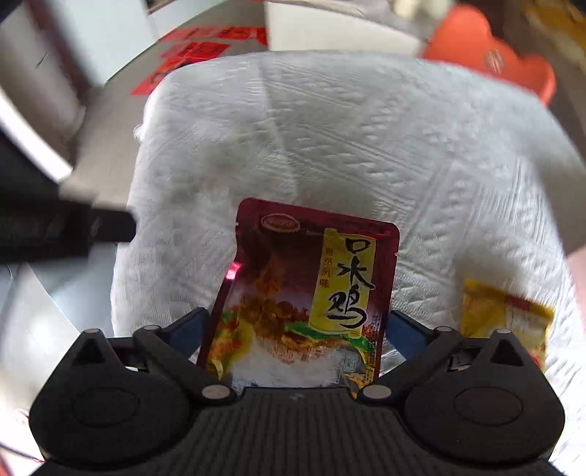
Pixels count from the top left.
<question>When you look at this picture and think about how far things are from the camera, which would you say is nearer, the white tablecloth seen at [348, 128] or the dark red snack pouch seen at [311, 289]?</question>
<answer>the dark red snack pouch</answer>
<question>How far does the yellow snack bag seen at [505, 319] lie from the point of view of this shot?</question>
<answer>4.9 inches</answer>
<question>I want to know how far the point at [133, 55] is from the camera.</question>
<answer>44.9 inches</answer>
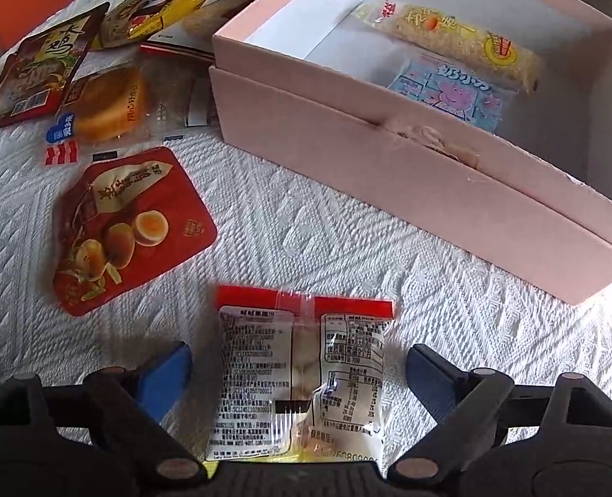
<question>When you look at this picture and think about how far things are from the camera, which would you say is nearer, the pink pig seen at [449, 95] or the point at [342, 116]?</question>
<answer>the point at [342, 116]</answer>
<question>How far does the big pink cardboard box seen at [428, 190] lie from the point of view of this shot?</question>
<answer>6.4 inches</answer>
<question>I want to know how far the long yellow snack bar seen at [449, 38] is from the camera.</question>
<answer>9.0 inches</answer>
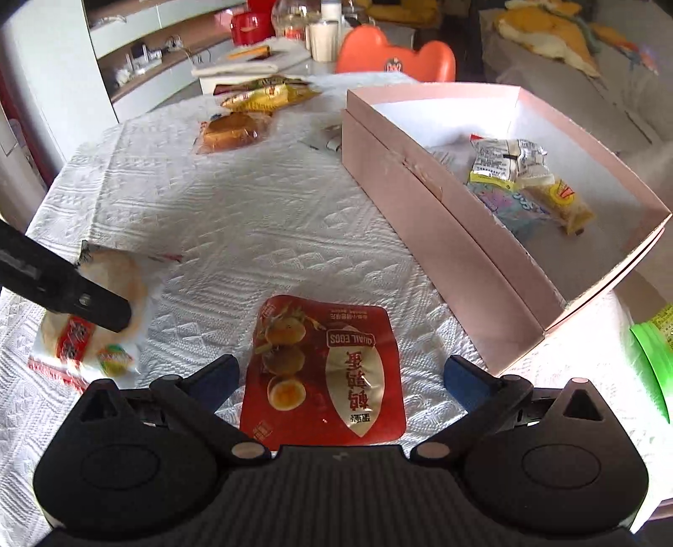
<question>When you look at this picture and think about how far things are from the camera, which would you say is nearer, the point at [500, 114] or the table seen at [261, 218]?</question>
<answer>the table seen at [261, 218]</answer>
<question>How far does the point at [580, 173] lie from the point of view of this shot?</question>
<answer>8.2 inches</answer>
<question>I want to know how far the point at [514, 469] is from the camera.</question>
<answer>1.8 inches</answer>
